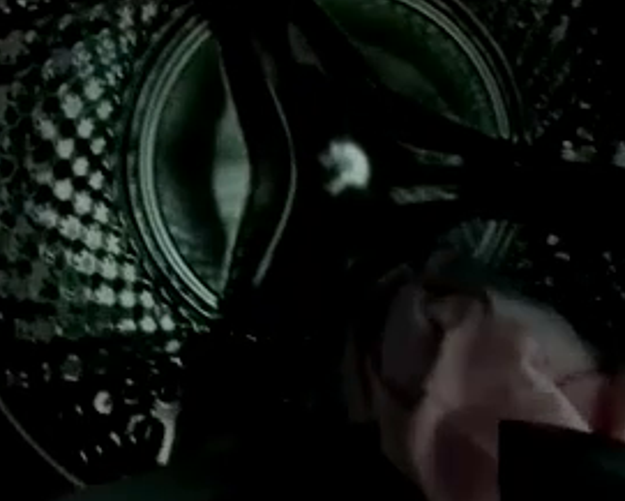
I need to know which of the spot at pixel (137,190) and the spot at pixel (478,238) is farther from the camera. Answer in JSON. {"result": "spot at pixel (478,238)"}
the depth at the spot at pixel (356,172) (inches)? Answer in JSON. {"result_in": 18.3}
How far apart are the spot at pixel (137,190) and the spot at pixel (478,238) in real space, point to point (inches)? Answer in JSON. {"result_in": 18.1}
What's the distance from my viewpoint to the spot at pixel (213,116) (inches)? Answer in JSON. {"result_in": 16.1}
